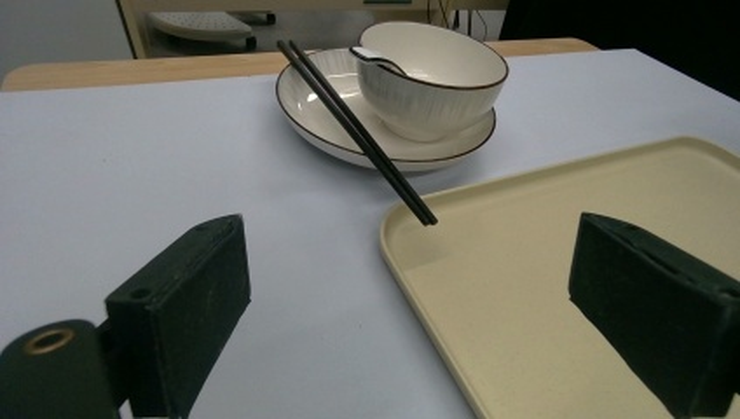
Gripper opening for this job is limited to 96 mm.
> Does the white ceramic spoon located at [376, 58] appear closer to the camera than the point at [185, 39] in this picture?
Yes.
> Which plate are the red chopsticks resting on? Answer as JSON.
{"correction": "the chopsticks are black, not red", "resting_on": "white plate with a dark rim"}
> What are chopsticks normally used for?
Picking up food
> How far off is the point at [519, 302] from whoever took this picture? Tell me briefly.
Estimated at 21.8cm.
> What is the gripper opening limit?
The gripper opening is limited to 96 mm.
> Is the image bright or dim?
The image is somewhat dim, with muted indoor lighting.
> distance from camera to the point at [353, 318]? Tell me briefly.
Close to 19.9cm.
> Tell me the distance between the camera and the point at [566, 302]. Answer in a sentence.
It's roughly 22.3cm from the lens.
